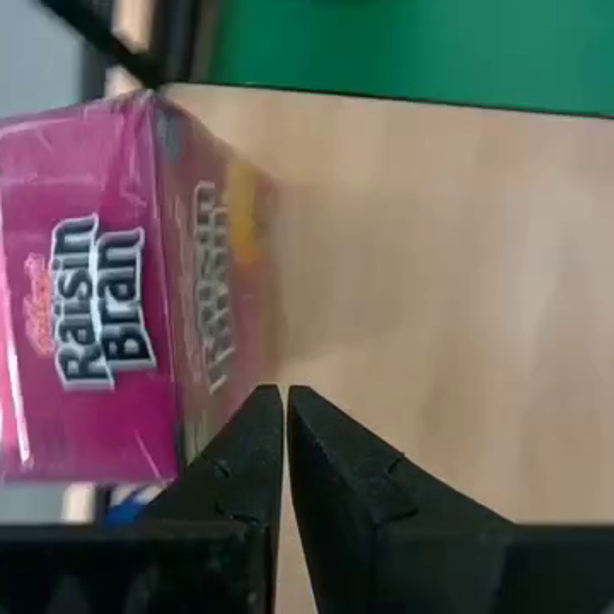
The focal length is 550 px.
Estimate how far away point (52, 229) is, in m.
0.097
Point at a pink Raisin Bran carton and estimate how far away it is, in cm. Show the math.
Position in the image: (113, 203)
Edge pixels: (102, 100), (142, 480)
Size in the image = √((142 − 102)² + (480 − 100)²) = 382 px
Actual size ≈ 6.8 cm
Distance from the camera = focal length × actual size / size in the image = 550 × 6.8 / 382 = 9.8 cm
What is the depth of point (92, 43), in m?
0.163
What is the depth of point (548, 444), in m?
0.195
